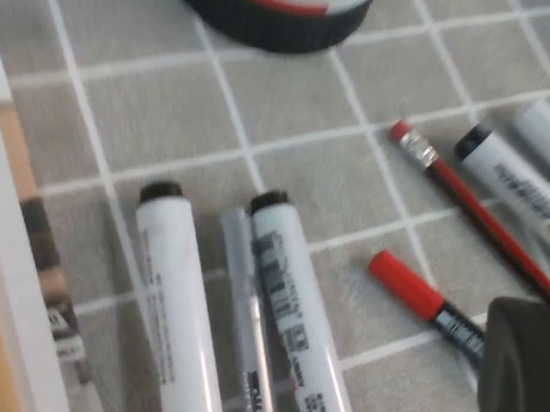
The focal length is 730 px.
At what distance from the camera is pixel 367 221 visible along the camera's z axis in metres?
0.26

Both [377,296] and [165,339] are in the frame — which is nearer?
[165,339]

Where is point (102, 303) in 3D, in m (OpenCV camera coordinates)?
(-0.051, 0.029, 0.220)

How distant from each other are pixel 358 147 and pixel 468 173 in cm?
4.6

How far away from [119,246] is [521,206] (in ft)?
0.47

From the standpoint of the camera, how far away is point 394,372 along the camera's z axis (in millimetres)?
238

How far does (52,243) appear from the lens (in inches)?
8.19

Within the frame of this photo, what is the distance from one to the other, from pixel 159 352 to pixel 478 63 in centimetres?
18.1

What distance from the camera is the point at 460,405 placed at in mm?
240

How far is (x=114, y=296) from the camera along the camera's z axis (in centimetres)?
22.2

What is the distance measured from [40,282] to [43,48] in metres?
0.09

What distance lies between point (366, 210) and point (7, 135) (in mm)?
121

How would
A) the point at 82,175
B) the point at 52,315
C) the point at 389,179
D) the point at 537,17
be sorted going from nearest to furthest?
1. the point at 52,315
2. the point at 82,175
3. the point at 389,179
4. the point at 537,17

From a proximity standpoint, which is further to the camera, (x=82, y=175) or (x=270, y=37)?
(x=270, y=37)

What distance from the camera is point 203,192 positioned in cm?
24.3

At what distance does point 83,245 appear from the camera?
8.84 inches

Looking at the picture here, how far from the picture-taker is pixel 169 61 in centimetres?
25.8

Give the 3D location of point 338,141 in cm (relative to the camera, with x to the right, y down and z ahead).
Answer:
(2.3, -2.4, 26.6)

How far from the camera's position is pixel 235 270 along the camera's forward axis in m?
0.23

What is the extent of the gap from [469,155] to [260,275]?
9.5 centimetres

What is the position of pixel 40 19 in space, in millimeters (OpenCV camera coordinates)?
(-79, -63, 249)

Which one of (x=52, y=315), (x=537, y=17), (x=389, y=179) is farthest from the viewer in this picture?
(x=537, y=17)
